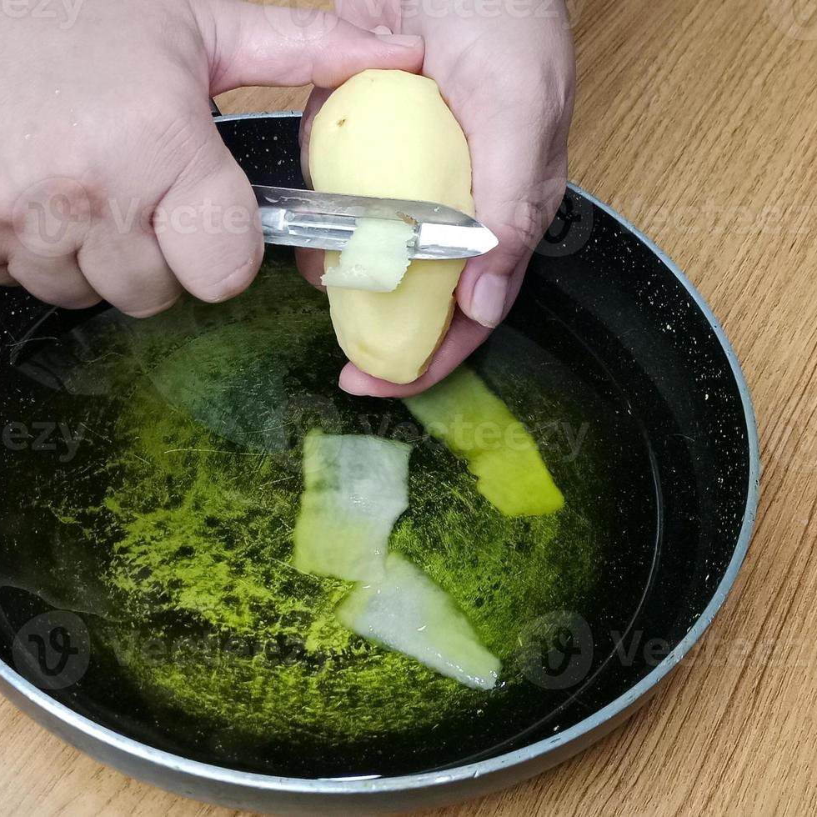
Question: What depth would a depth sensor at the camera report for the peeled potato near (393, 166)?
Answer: ~36.1 cm.

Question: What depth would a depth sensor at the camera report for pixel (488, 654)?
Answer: ~35.9 cm.

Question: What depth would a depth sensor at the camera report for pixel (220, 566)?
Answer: ~37.4 cm.

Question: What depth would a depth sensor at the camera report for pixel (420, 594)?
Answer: ~37.3 cm.

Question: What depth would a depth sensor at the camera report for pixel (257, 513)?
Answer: ~38.8 cm.

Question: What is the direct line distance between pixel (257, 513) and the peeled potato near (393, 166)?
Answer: ~11.1 cm.

